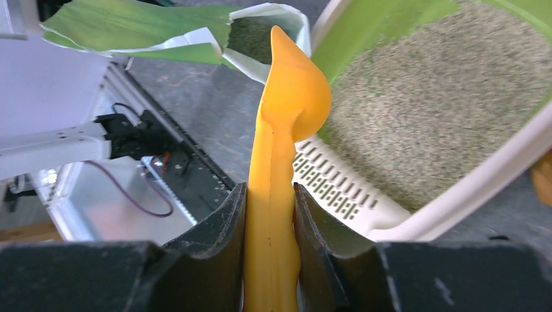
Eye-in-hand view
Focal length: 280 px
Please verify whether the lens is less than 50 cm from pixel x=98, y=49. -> Yes
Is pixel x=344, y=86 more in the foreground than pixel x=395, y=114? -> No
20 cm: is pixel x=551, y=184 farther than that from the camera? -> Yes
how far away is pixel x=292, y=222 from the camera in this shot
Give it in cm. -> 12
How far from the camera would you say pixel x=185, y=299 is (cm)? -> 5
